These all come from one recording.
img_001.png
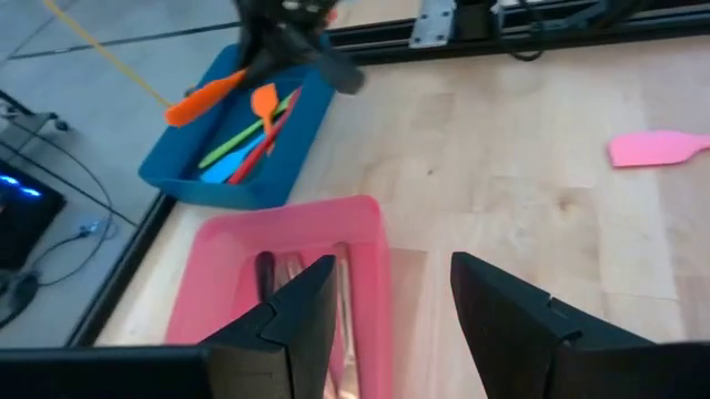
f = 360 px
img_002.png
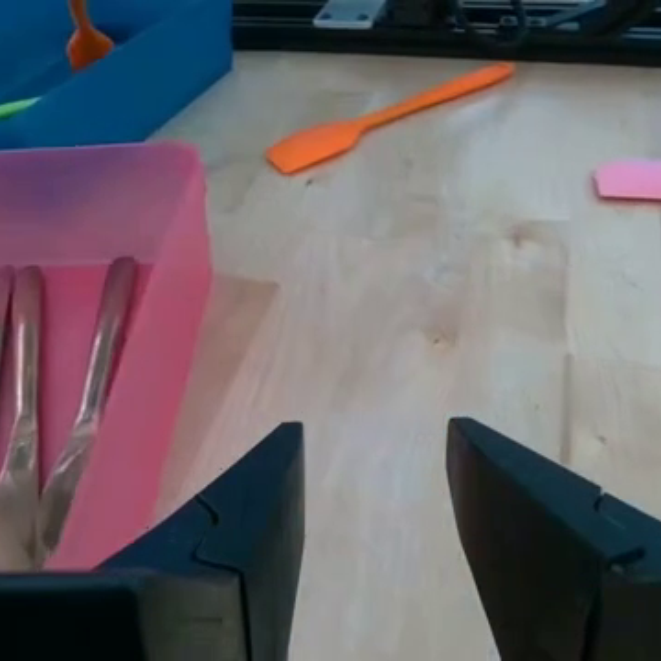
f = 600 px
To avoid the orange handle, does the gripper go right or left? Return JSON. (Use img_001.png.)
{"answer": "right"}

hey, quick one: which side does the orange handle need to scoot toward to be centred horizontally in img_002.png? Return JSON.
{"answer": "left"}

